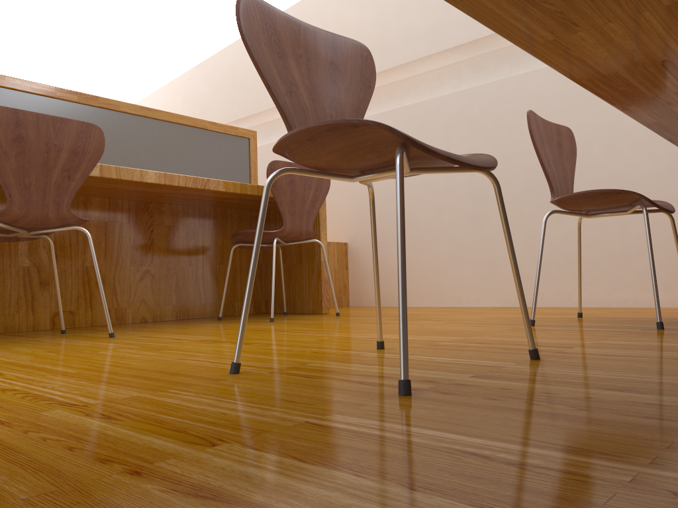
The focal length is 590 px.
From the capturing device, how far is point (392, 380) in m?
0.89

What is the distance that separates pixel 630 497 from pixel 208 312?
106 inches

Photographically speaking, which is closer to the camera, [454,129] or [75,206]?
[75,206]

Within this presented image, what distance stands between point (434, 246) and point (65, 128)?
2.13 metres

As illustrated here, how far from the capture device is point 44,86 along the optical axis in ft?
8.04

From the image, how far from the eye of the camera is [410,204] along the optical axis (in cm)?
350

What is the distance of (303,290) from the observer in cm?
300

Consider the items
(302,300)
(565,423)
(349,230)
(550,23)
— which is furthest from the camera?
(349,230)

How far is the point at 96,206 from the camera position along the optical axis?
2.55 meters

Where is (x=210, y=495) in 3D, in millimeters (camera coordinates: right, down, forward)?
(-93, 174, 422)

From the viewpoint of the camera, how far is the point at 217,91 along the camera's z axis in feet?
15.8

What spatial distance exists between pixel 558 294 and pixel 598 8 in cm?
219

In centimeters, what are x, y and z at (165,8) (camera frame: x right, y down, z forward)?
(-165, -233, 559)

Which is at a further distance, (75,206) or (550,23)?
(75,206)

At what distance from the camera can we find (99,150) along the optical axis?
190 centimetres

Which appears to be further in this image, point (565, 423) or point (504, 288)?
point (504, 288)

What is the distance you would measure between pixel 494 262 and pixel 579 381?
92.6 inches

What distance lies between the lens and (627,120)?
269cm

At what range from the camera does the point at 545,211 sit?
2.95 metres

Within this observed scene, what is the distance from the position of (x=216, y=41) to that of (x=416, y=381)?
4769 millimetres

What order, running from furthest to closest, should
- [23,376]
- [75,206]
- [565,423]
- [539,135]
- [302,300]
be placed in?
[302,300]
[75,206]
[539,135]
[23,376]
[565,423]

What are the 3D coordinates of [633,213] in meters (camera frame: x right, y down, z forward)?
(0.92, -0.13, 1.83)

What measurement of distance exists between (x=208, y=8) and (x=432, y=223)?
310cm
